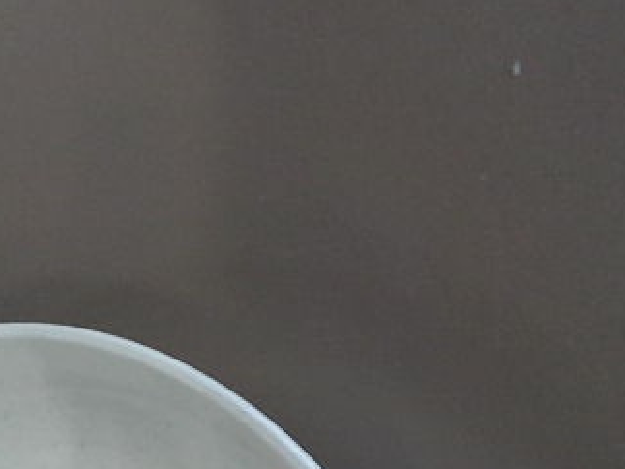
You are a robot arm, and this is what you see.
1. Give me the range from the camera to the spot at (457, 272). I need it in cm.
17.2
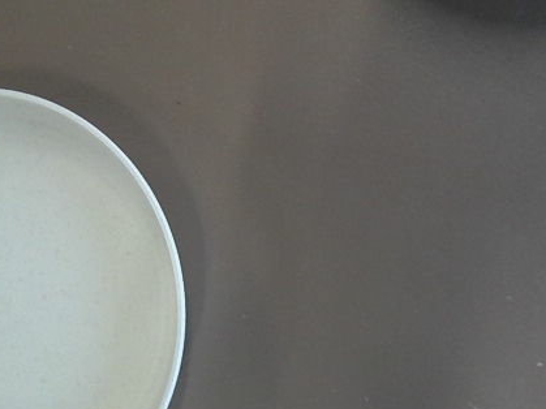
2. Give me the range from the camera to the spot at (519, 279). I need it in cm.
23.2
